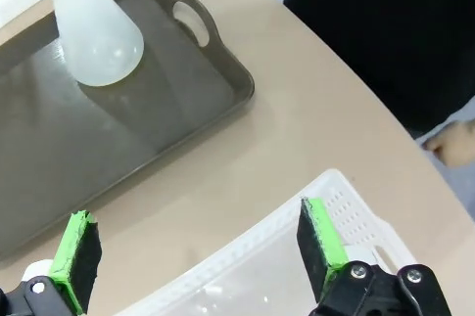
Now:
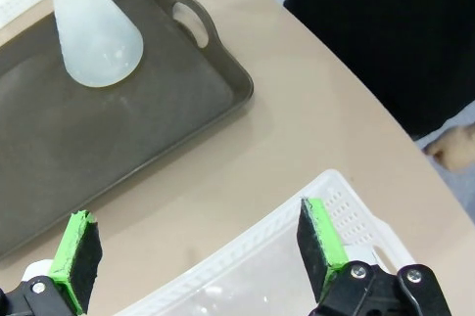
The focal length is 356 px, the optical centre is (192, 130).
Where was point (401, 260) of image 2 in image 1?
[402, 260]
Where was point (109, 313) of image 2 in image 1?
[109, 313]
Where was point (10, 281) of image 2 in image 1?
[10, 281]
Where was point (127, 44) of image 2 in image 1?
[128, 43]
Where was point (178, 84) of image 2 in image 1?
[179, 83]
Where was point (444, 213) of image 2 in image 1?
[445, 213]
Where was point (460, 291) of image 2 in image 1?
[461, 291]
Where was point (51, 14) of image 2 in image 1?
[51, 13]
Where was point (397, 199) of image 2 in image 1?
[398, 198]
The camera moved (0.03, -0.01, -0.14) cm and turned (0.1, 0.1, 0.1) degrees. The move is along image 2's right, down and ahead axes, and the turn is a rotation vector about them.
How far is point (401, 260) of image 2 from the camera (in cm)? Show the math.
Same point in image 1: (402, 260)
Lens distortion: too large to triangulate
Depth by eye ≈ 25.2 cm
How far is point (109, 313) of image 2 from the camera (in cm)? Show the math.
Same point in image 1: (109, 313)
Lens distortion: too large to triangulate
Depth by eye ≈ 32.5 cm
